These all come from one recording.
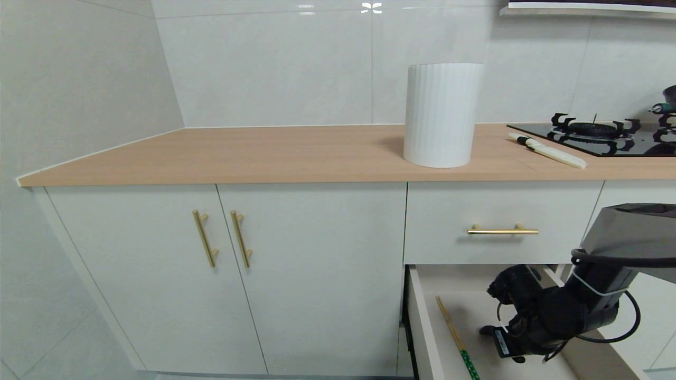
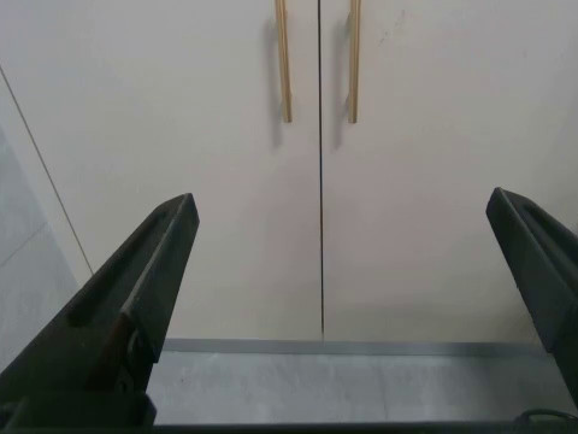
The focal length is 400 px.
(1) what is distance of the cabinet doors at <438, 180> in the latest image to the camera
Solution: 553 mm, roughly.
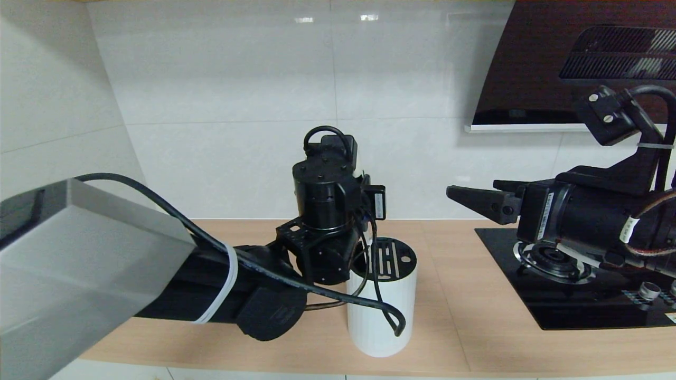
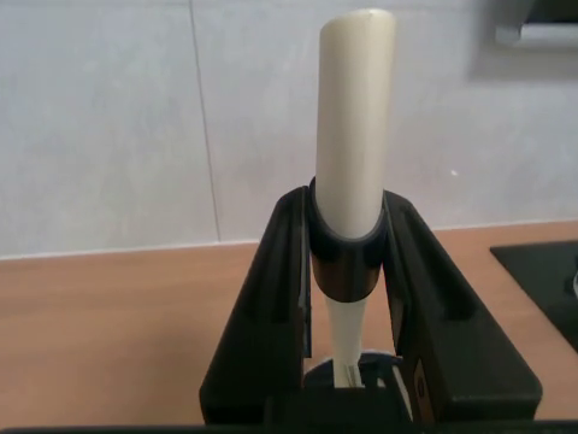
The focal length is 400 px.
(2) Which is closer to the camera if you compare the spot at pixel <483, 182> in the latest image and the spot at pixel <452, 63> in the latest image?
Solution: The spot at pixel <452, 63> in the latest image is closest.
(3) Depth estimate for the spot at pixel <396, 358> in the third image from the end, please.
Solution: Around 883 mm.
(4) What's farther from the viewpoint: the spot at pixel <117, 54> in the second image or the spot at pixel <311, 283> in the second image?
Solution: The spot at pixel <311, 283> in the second image, I'd say.
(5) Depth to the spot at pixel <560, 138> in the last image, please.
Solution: Approximately 709 mm.
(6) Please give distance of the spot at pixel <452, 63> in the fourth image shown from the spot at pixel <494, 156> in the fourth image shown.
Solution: I'd say 211 mm.
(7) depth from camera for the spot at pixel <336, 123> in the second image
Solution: I'd say 519 mm.
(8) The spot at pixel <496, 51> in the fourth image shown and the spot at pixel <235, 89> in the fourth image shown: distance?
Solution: Close to 422 mm.
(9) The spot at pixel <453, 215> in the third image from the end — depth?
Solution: 585 mm, roughly.
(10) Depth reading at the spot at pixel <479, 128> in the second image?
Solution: The camera is 502 mm from the spot at pixel <479, 128> in the second image.
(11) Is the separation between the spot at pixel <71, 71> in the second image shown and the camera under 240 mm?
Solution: nope
